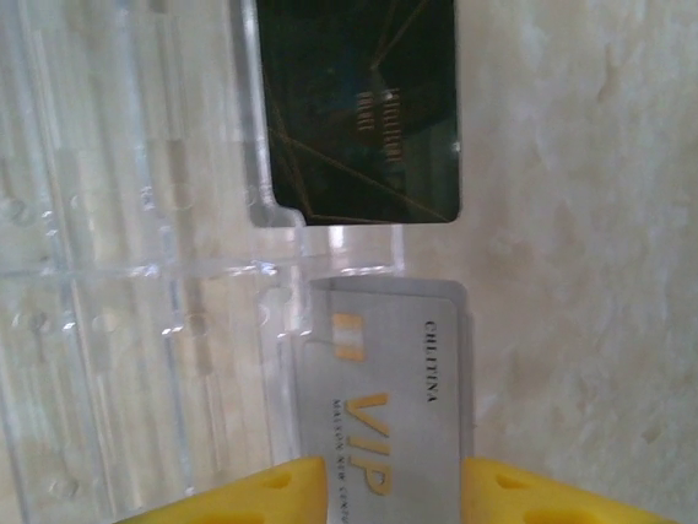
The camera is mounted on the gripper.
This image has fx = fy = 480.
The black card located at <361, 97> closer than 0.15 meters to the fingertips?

yes

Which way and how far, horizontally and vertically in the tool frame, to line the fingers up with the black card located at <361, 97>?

left 0.007 meters, up 0.067 meters

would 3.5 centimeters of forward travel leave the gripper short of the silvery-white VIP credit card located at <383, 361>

no

